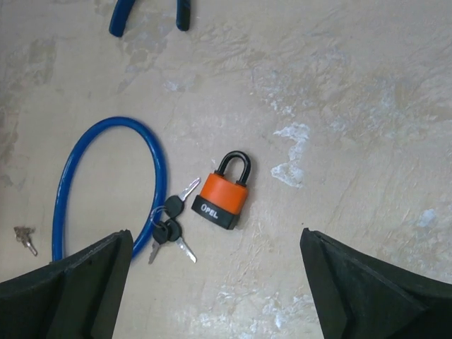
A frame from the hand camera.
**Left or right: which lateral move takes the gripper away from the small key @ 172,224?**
right

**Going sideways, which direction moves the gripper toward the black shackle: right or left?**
right

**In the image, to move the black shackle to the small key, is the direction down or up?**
down

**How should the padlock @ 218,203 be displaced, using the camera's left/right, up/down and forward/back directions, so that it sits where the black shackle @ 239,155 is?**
right: 0.8 inches, up: 1.8 inches, forward: 0.4 inches

